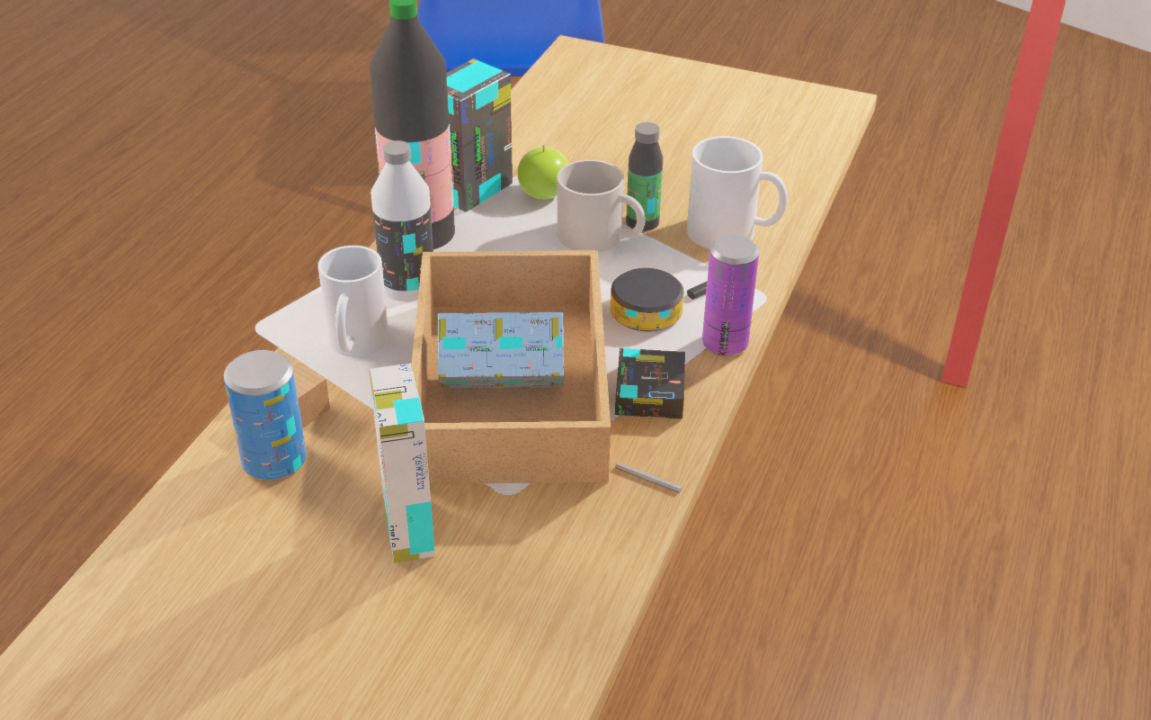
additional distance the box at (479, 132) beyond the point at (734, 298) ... 0.2 metres.
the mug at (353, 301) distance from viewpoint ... 1.5 metres.
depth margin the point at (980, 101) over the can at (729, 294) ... 2.4 metres.
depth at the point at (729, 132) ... 1.9 metres.
